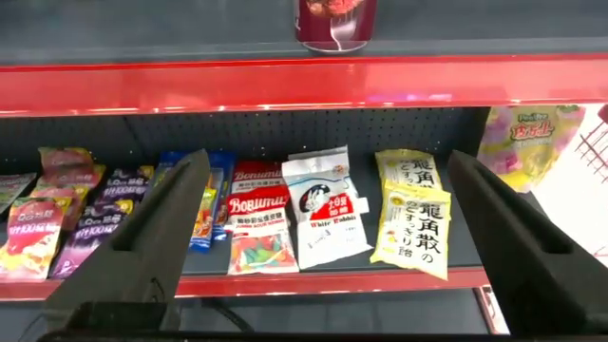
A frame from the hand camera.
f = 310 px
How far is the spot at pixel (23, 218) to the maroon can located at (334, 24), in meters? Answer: I'd say 0.712 m.
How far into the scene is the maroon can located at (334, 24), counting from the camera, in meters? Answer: About 0.225 m.
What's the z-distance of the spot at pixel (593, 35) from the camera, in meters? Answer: I'd say 0.260 m.
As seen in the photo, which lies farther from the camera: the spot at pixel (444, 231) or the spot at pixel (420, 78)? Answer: The spot at pixel (444, 231) is further away.
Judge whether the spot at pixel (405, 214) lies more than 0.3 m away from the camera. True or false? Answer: True.
